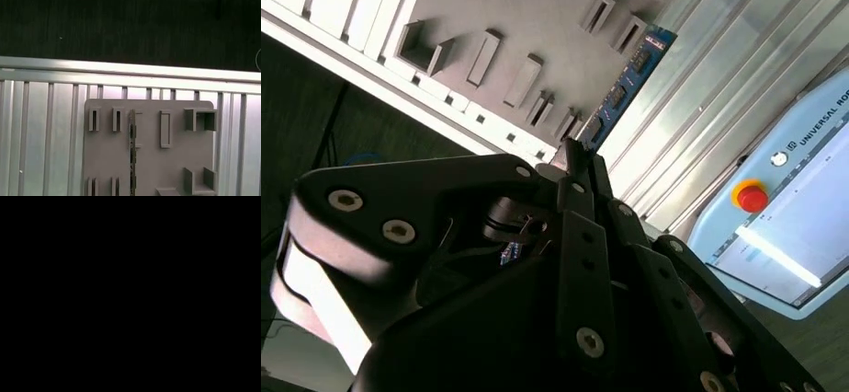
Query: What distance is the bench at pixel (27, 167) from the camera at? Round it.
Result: 39 cm
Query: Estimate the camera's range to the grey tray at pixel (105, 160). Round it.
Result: 40 cm
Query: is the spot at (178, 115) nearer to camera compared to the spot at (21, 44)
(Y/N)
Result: Y
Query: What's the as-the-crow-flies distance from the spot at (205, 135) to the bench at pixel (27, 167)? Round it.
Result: 29 cm
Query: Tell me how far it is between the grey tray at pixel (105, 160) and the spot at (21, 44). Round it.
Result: 99 cm
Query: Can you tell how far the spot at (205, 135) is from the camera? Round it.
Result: 42 cm
